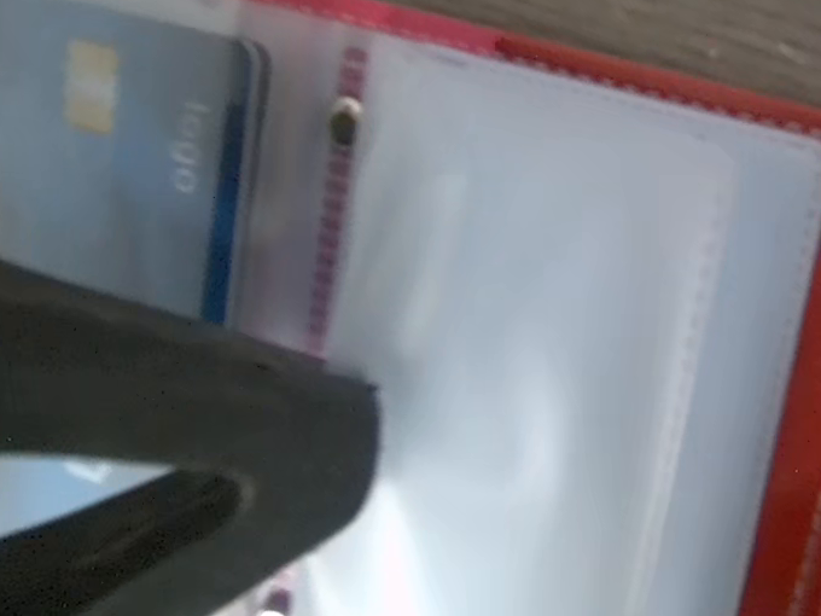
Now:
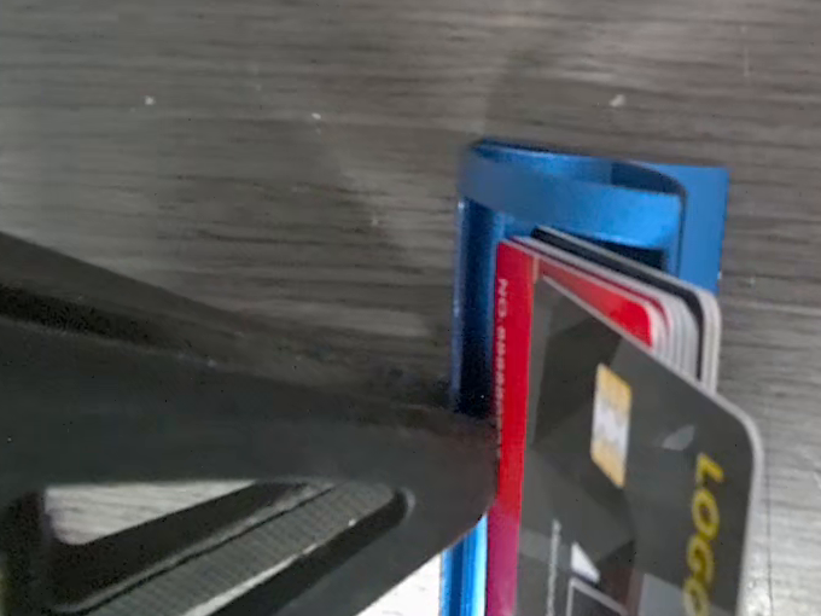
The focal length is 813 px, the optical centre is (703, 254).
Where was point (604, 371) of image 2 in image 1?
moved
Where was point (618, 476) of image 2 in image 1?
moved
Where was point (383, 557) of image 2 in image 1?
moved
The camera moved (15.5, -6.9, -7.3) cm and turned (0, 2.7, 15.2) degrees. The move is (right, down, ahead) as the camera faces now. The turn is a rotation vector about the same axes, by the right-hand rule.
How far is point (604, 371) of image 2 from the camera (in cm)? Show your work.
In image 1: it moved, so can't triangulate
Depth by eye: about 10.0 cm
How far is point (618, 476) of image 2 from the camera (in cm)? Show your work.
In image 1: it moved, so can't triangulate
Depth by eye: about 9.7 cm
